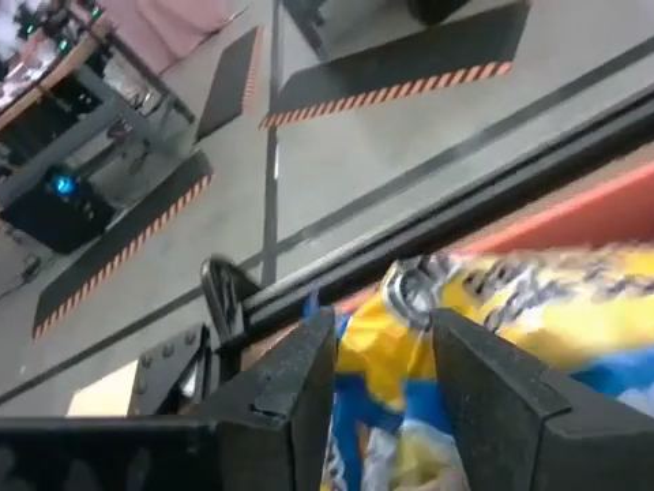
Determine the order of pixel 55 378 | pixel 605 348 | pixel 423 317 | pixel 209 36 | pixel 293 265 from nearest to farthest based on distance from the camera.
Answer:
pixel 605 348 → pixel 423 317 → pixel 293 265 → pixel 55 378 → pixel 209 36

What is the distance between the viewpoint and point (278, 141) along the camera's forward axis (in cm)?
238.1

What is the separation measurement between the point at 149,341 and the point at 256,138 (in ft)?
4.101

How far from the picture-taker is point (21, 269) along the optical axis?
3575mm

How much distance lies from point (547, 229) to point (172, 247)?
2393 mm

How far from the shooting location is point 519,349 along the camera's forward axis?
0.259 feet

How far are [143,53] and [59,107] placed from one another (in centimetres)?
218.3

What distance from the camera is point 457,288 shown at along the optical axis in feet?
0.340

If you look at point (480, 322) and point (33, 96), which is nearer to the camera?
point (480, 322)

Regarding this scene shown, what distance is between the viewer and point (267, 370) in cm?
7.2

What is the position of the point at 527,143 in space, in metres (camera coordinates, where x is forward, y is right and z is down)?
(1.394, 0.648, -0.327)

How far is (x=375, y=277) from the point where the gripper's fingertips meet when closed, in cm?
15.8

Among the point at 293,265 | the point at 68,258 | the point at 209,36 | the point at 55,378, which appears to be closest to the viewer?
the point at 293,265

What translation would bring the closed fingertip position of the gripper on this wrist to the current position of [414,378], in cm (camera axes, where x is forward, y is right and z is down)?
(-1.1, 0.5, 1.0)

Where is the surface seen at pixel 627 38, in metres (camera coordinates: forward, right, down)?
(1.415, 0.997, -0.685)

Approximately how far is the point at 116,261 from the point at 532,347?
2.885 metres

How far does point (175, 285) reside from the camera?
6.957ft

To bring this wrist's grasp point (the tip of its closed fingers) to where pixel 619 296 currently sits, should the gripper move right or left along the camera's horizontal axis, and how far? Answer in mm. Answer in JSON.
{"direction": "right", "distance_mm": 44}

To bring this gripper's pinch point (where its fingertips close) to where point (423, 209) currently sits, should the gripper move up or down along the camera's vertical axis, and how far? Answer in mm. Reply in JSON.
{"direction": "up", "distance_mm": 41}

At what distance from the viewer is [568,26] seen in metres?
1.605

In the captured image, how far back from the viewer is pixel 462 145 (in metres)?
1.562

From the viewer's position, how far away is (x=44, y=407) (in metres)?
2.174

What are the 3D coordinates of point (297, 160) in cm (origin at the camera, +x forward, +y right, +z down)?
(215.3, -14.0, -41.2)

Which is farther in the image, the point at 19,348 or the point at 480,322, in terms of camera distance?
the point at 19,348

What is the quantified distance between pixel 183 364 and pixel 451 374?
0.236 meters

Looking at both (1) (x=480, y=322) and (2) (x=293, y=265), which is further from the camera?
(2) (x=293, y=265)

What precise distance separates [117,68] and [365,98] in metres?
2.047
